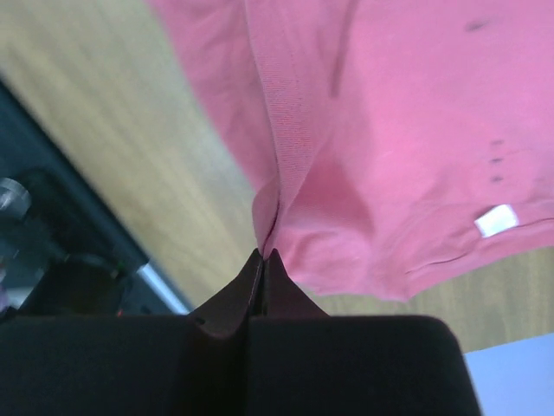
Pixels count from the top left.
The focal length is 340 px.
Camera stays still; the cloth near x=389, y=130 moves. Right or left to be horizontally centred?
(A) right (B) left
B
Someone wants to drag the cloth near x=389, y=130 to the small white neck tag. Do they drag it right or left in the picture?
(A) right (B) left
A
Suppose the fingers open to 6 centimeters. Is the small white neck tag too wide to slip between them?
(A) Yes (B) No
B
Which way, up or down in the image, would the small white neck tag have to slide to end up at the cloth near x=389, y=130?
(A) down (B) up
B
